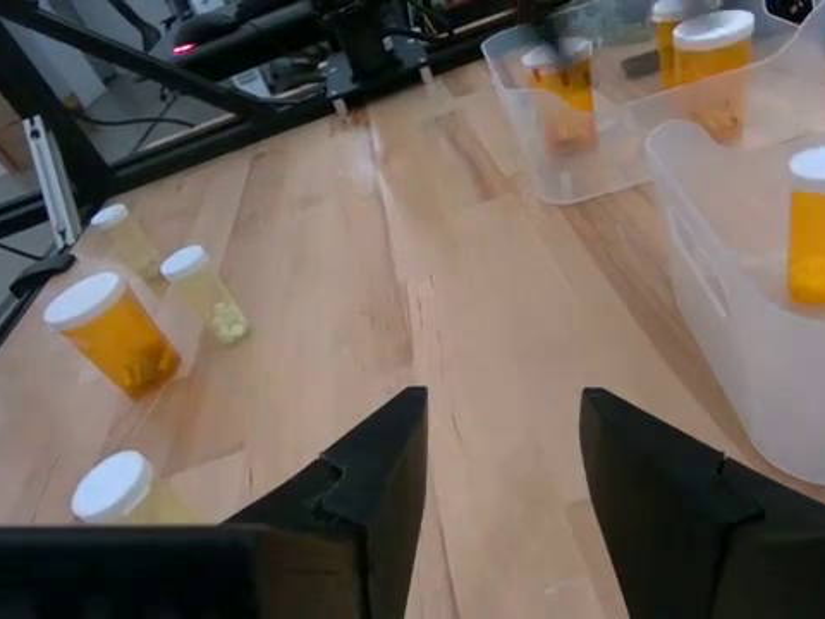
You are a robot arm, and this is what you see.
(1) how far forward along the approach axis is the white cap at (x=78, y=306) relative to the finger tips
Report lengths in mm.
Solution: 193mm.
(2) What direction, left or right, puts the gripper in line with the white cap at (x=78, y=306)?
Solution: Left.
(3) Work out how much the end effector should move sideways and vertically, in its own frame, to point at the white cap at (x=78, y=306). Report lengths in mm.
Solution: Left 223mm, then down 49mm.
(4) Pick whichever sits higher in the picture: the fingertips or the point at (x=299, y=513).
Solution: The fingertips.
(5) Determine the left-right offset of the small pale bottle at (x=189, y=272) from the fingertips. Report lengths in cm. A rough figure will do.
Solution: Left 17cm.
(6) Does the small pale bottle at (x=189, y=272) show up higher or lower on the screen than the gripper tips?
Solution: Higher.
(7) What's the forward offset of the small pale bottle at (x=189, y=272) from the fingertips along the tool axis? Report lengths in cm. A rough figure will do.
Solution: 21cm.
